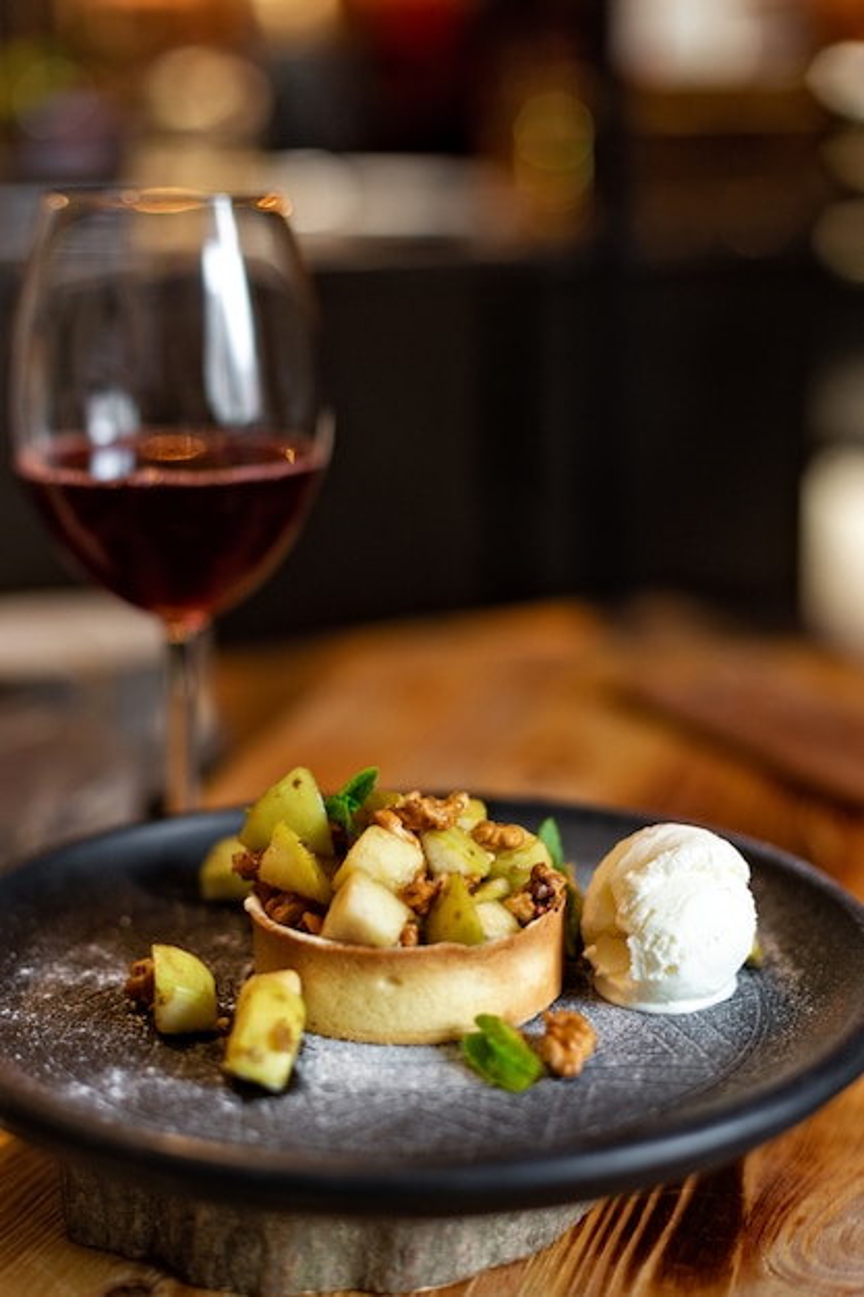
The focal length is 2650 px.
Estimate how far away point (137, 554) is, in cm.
87.9
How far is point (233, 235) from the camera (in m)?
0.857
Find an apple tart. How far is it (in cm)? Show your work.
Location: (402, 908)
Edge pixels: (233, 854), (560, 962)
Size in pixels = sqrt((560 - 233)^2 + (962 - 854)^2) = 344 px
Real size ≈ 9.1 cm
Distance from the camera = focal length * real size / size in pixels = 2650 * 9.1 / 344 = 70.1 cm
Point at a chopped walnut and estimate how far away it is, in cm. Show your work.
Location: (429, 811)
Edge pixels: (376, 817), (467, 806)
Size in pixels = sqrt((467 - 376)^2 + (817 - 806)^2) = 92 px
Real size ≈ 2.5 cm
Distance from the camera = focal length * real size / size in pixels = 2650 * 2.5 / 92 = 72.0 cm
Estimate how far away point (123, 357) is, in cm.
89.0
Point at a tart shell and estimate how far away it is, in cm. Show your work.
Location: (415, 978)
Edge pixels: (257, 970), (560, 983)
Size in pixels = sqrt((560 - 257)^2 + (983 - 970)^2) = 303 px
Real size ≈ 7.8 cm
Distance from the camera = focal length * real size / size in pixels = 2650 * 7.8 / 303 = 68.2 cm
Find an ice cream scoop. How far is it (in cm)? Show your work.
Location: (670, 920)
Edge pixels: (645, 1012), (695, 827)
Size in pixels = sqrt((695 - 645)^2 + (1012 - 827)^2) = 192 px
Real size ≈ 5.1 cm
Distance from the camera = focal length * real size / size in pixels = 2650 * 5.1 / 192 = 70.4 cm
